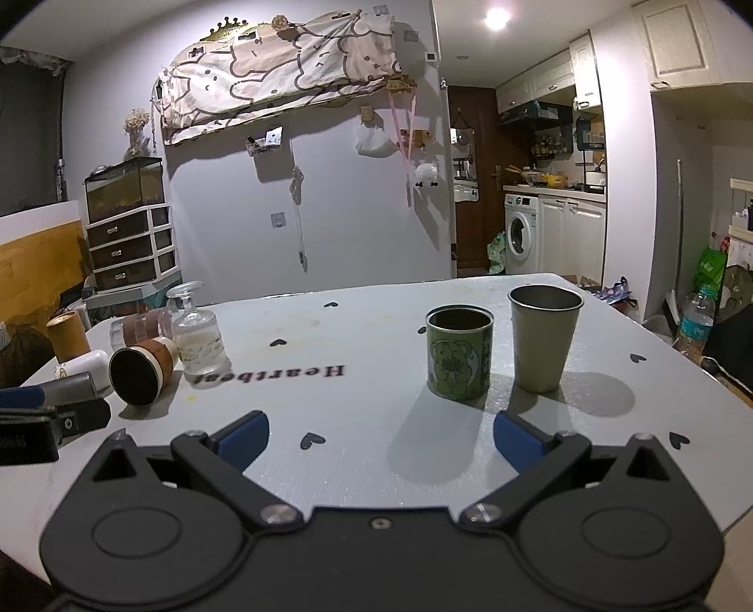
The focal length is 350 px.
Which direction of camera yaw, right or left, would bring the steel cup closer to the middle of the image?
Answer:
right
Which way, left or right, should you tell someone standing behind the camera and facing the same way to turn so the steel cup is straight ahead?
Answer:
right
